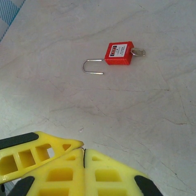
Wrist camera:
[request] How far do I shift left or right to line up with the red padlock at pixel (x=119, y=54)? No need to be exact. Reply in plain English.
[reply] 7 cm to the right to line up with the red padlock at pixel (x=119, y=54).
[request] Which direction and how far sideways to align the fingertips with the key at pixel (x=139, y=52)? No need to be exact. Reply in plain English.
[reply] Around 10 cm to the right.
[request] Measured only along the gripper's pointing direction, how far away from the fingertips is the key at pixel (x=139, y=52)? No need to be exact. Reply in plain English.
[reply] Around 22 cm forward.
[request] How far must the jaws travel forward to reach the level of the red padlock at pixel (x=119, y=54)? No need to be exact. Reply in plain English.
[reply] The red padlock at pixel (x=119, y=54): 23 cm.
